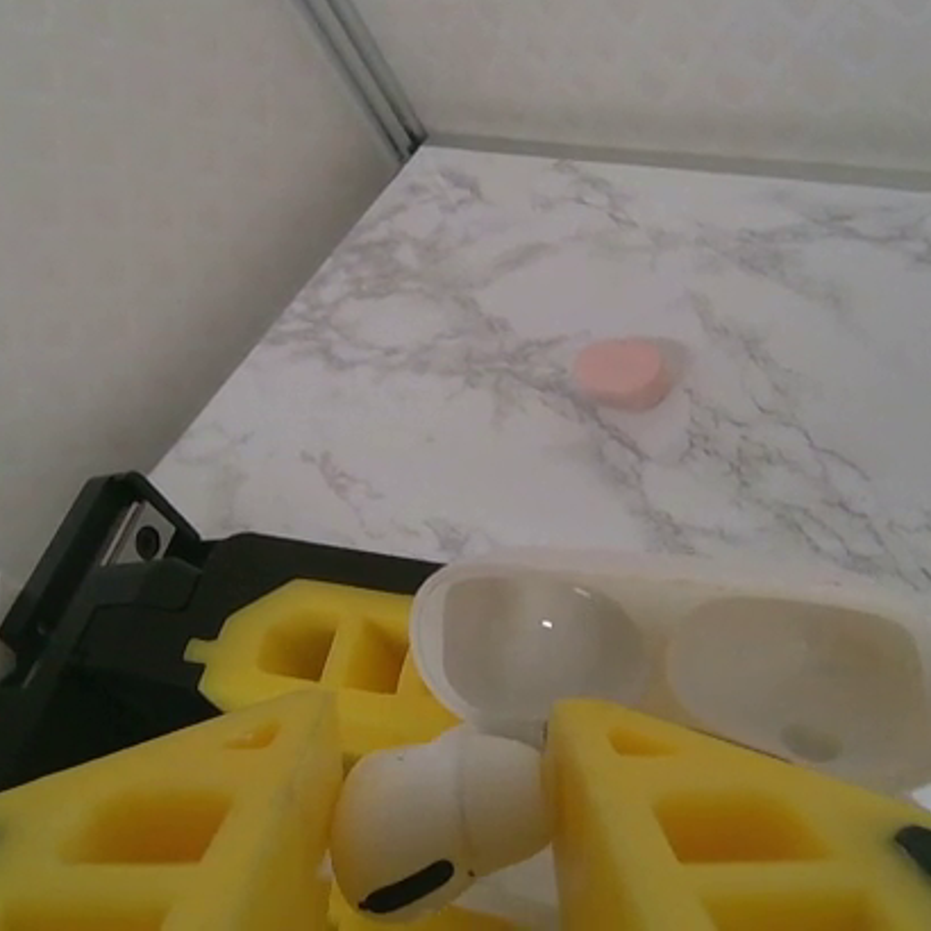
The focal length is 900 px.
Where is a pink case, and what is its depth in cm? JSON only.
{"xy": [627, 371], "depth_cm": 57.5}
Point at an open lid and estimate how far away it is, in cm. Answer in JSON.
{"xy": [714, 671], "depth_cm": 9.8}
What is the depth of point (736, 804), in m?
0.070
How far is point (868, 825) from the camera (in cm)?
6.4
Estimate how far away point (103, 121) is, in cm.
71.8
